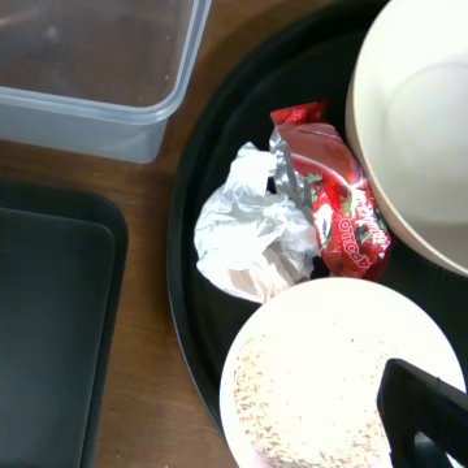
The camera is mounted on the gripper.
left or right: which way must the red wrapper shift to be centred horizontally in the frame?
=> Left
Out of reach or not: with a 320 millimetres straight-line reach from the fingertips, is the rice out of reach? Write 1 for yes and 0 for no.
=> 0
fingertips past the red wrapper after moving the gripper 200 millimetres forward? Write 1 for yes and 0 for no.
=> 1
